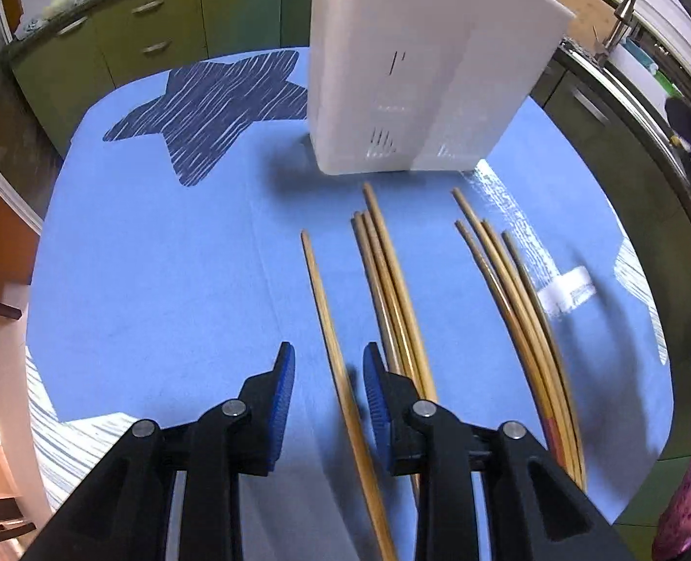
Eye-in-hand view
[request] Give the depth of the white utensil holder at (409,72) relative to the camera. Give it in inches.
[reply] Approx. 4.8 in.
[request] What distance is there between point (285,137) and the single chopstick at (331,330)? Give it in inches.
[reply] Approx. 5.9 in.
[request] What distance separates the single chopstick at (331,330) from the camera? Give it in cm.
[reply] Approx. 15.2 cm.
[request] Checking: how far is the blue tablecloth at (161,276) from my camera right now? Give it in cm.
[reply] Approx. 15.0 cm.
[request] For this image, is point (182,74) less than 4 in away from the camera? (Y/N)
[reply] N.
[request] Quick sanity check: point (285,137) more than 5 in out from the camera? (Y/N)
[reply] Y.
